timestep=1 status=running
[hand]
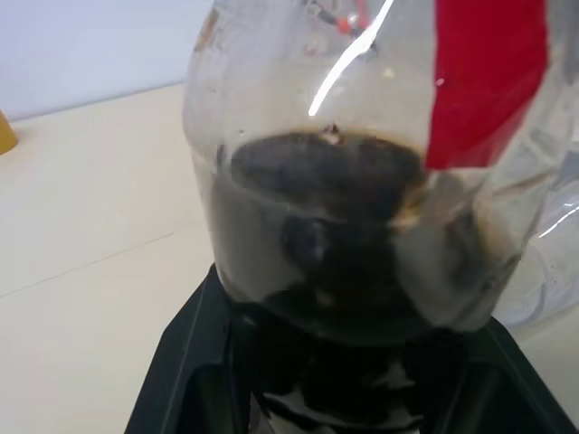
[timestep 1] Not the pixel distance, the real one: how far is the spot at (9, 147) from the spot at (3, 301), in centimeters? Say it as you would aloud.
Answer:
Thirty-one centimetres.
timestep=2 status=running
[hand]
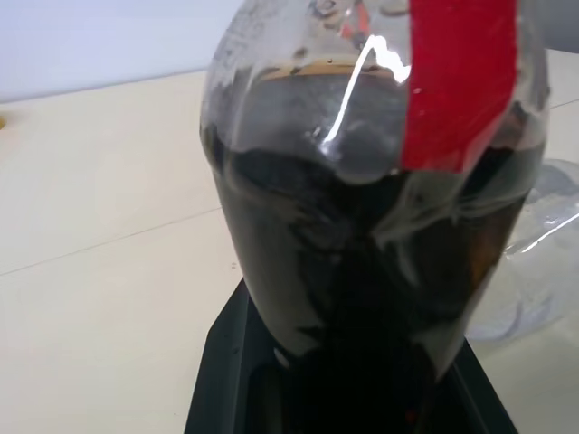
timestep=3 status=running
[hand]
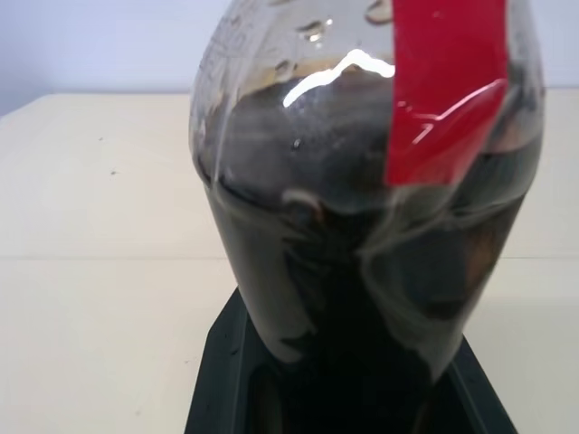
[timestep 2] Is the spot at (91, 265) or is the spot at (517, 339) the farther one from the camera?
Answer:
The spot at (91, 265).
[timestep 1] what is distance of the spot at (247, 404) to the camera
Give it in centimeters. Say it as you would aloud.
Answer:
Seven centimetres.
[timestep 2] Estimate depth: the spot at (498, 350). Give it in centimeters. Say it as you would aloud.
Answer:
Seventeen centimetres.
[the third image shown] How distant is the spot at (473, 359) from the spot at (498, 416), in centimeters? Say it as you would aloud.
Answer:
One centimetre.
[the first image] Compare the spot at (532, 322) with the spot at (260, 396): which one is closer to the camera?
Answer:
The spot at (260, 396).
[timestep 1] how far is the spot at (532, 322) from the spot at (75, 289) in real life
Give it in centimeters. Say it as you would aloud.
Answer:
Twenty-seven centimetres.
